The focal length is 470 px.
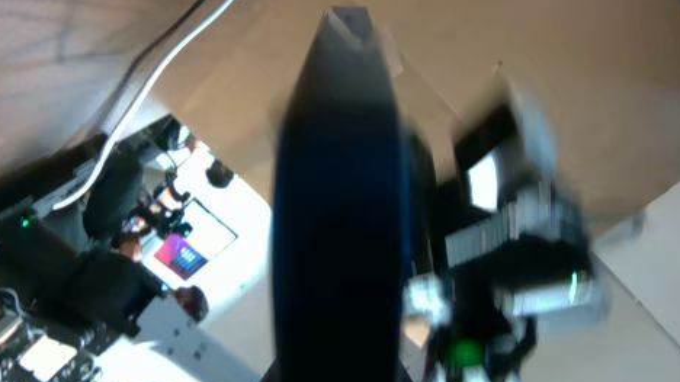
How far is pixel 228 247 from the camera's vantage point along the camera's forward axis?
3.260m

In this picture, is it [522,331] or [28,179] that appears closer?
[522,331]

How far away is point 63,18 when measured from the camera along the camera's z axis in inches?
10.85

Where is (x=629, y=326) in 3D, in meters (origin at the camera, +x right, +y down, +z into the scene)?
(1.735, 0.809, 2.792)

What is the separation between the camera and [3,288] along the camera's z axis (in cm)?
41.1

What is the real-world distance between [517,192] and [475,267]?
0.069 m

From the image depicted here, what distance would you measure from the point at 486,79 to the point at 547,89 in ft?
0.384

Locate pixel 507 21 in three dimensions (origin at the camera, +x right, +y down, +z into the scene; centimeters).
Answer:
(30.9, -31.3, 86.1)

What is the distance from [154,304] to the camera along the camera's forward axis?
1.479 feet

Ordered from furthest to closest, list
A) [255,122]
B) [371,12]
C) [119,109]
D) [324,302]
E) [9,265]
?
[255,122] > [371,12] > [119,109] > [9,265] > [324,302]

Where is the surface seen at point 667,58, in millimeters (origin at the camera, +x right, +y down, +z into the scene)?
(602, -243, 851)

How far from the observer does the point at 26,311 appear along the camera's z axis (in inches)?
16.25

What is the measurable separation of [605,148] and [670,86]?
0.157 metres

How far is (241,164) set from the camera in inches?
39.68

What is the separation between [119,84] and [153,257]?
9.570 ft

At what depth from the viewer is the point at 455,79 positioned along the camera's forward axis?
0.908 metres

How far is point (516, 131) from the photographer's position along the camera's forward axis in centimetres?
22.7

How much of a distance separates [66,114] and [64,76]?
8.4 cm

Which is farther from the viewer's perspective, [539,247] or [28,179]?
[28,179]

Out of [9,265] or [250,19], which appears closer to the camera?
[9,265]

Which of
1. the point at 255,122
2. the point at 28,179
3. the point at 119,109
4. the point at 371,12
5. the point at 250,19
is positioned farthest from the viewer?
the point at 255,122

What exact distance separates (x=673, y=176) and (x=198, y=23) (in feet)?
3.038

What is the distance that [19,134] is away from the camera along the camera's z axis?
366 mm
